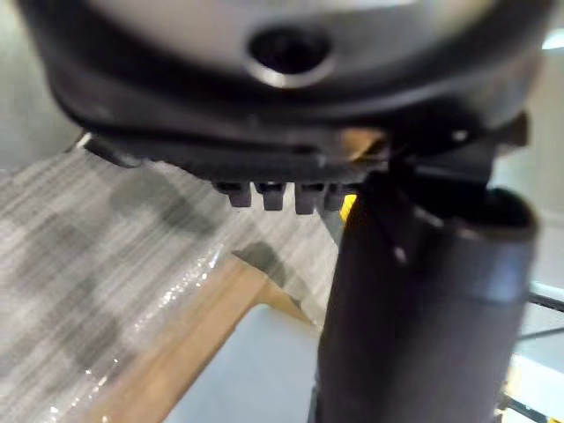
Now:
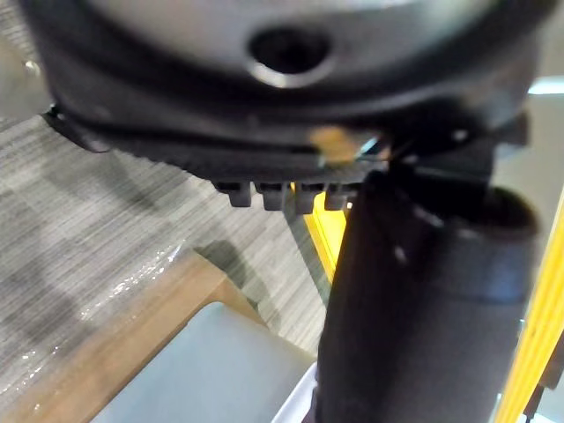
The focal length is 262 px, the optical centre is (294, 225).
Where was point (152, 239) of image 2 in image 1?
[192, 247]
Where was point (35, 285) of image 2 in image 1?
[90, 302]
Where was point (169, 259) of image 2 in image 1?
[210, 265]
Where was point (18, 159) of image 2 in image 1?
[59, 183]
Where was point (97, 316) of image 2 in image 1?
[150, 327]
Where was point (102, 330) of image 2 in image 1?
[156, 340]
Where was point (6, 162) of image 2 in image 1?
[48, 187]
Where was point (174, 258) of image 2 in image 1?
[215, 263]
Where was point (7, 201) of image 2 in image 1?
[54, 224]
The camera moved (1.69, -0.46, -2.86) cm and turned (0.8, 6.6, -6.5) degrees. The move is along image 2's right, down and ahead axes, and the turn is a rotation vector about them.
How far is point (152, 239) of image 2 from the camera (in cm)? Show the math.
Match in image 1: (192, 247)
Lens distortion: small
Corrected for the turn = (192, 247) rotated by (-0.8, -6.6, 6.5) degrees = (153, 238)
Shift in x = 153 − 152 = 1 px, too small to triangulate
Estimated depth ≈ 71.2 cm
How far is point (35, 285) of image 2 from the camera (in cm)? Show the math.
Match in image 1: (90, 302)
Lens distortion: small
Corrected for the turn = (90, 302) rotated by (-0.8, -6.6, 6.5) degrees = (27, 286)
Shift in x = 27 − 35 = -8 px, too small to triangulate
Estimated depth ≈ 56.0 cm
